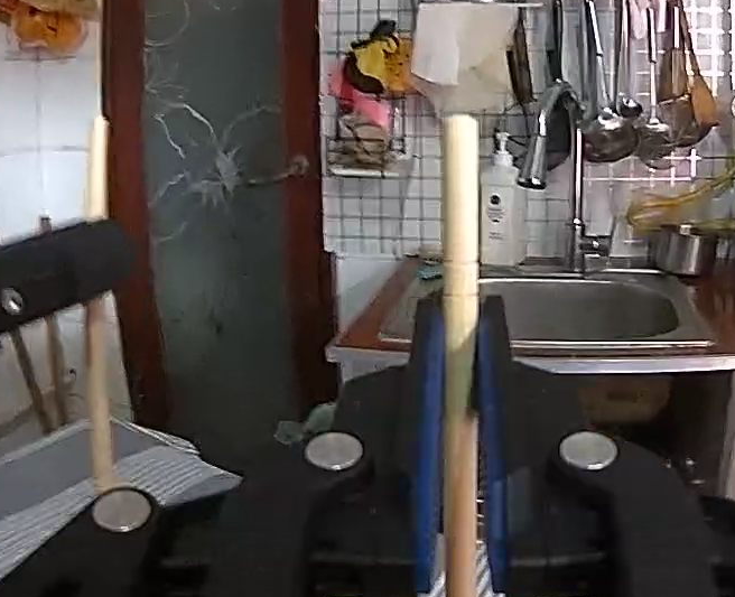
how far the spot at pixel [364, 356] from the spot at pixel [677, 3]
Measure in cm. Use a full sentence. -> Taking depth into account, the spot at pixel [364, 356] and the spot at pixel [677, 3] are 97.0 cm apart.
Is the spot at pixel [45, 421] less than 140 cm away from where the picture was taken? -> no
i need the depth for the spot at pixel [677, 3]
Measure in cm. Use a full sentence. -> In this image, the depth of the spot at pixel [677, 3] is roughly 123.9 cm.
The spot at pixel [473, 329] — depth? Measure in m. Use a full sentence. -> Measured from the camera, the spot at pixel [473, 329] is 0.114 m away.
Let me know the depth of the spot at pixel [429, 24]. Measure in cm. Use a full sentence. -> Along the camera's viewing axis, the spot at pixel [429, 24] is 126.5 cm out.
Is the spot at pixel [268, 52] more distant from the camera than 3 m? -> no
